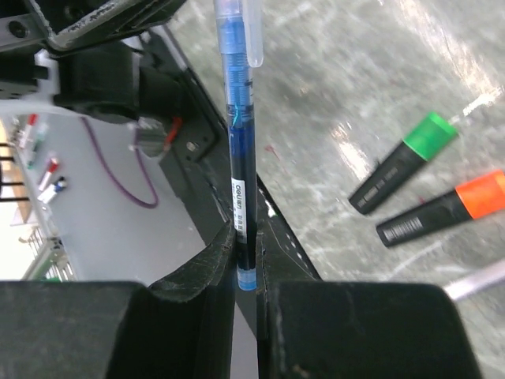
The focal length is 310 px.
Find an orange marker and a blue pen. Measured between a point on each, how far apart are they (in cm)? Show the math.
Orange marker: pixel (477, 197), depth ≈ 23.3 cm
Blue pen: pixel (237, 16), depth ≈ 9.0 cm
Offset in the image plane ≈ 18.2 cm
Depth offset = 23.3 - 9.0 = 14.3 cm
Distance = sqrt(offset in the image plane^2 + depth offset^2) = sqrt(18.2^2 + 14.3^2) = 23.1 cm
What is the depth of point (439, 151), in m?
0.260
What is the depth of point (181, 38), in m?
0.424
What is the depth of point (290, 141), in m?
0.339
